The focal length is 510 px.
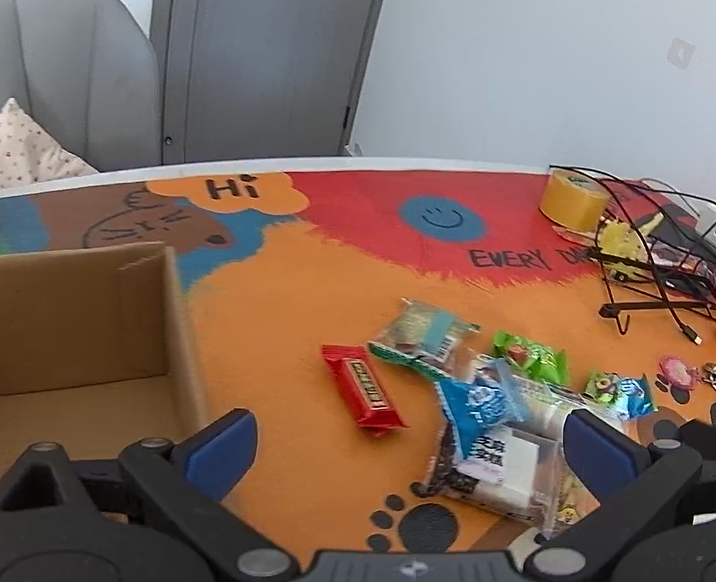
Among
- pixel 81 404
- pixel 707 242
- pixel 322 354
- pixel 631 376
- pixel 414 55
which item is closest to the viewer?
pixel 81 404

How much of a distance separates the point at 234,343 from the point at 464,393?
0.16 m

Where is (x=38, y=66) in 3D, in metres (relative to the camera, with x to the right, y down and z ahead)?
(-0.571, -0.387, 0.691)

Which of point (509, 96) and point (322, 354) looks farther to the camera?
point (509, 96)

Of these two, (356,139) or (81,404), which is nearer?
(81,404)

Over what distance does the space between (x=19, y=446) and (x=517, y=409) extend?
29.6 centimetres

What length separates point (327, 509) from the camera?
0.26 metres

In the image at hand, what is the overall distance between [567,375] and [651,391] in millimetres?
102

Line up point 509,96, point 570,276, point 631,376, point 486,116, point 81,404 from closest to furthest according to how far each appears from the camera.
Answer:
point 81,404 → point 631,376 → point 570,276 → point 509,96 → point 486,116

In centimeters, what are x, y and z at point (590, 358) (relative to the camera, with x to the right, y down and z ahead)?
(19.6, 5.8, 39.3)

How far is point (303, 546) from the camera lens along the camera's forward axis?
0.24 metres

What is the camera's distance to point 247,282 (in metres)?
0.39

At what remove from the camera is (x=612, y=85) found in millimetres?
904

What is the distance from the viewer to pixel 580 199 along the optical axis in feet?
1.81

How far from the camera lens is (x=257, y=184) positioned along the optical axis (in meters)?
0.51

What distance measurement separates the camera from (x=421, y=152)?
1643 millimetres

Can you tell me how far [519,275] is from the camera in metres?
0.47

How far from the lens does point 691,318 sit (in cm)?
47.5

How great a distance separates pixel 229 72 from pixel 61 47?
1155mm

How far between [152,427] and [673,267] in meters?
0.59

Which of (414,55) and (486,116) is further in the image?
(414,55)

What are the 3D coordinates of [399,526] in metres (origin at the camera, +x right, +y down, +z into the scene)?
(0.020, 0.130, 0.256)

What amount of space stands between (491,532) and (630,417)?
0.518 ft
